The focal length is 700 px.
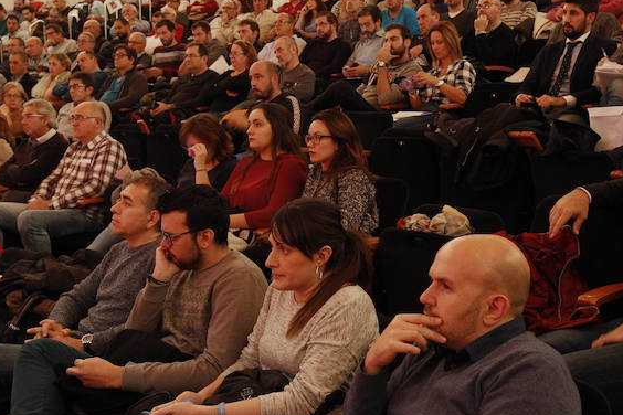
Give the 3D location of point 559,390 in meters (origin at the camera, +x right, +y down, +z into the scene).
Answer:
(0.41, 0.30, 1.13)

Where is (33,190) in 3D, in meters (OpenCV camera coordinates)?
(-1.69, -0.11, 4.40)

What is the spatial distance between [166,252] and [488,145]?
1.66m

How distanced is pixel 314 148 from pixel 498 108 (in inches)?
40.2

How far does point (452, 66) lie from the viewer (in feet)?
13.3

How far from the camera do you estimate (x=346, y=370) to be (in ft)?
5.49

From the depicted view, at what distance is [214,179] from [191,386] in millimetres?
1785

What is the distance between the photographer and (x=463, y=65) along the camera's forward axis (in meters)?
4.00

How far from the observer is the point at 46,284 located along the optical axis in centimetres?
281

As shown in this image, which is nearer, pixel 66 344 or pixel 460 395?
pixel 460 395

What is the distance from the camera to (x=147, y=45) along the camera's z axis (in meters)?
8.70

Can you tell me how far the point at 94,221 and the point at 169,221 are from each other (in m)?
1.92

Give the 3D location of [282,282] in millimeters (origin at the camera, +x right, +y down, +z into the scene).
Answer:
(-73, 189, 1784)

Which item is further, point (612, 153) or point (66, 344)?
point (612, 153)

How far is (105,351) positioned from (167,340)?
0.63ft

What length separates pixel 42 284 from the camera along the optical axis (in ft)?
9.25

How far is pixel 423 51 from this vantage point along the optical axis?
5.17 metres

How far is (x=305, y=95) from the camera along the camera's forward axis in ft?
16.1

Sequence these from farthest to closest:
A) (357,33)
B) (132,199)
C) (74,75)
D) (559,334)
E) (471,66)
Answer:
1. (357,33)
2. (74,75)
3. (471,66)
4. (132,199)
5. (559,334)

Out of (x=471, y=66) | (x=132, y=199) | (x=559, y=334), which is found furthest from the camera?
(x=471, y=66)

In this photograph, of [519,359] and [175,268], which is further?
[175,268]

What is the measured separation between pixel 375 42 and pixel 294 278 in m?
4.06

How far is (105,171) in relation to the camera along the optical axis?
12.9 feet
